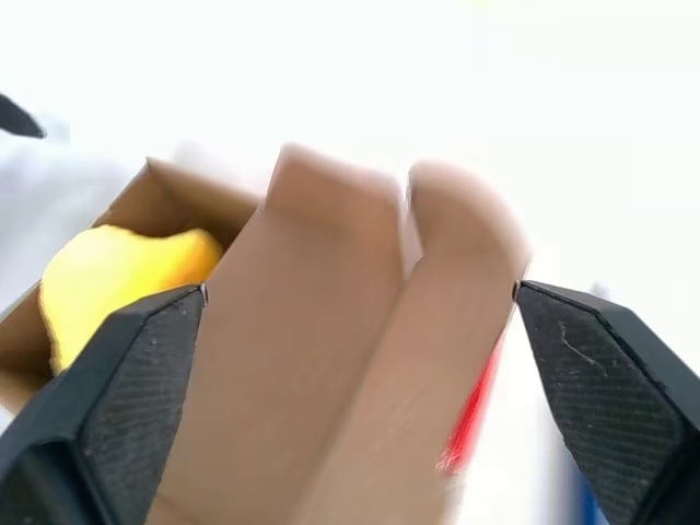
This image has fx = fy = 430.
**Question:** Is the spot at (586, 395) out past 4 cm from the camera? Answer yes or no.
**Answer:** yes

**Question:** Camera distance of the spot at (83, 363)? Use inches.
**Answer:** 2.5 in

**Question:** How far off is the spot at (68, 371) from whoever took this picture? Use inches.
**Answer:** 2.4 in

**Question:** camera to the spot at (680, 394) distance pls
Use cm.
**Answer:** 5.8 cm

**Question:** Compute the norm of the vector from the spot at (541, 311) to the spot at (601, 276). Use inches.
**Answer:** 7.7 in

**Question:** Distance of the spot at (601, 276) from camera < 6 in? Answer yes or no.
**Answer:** no

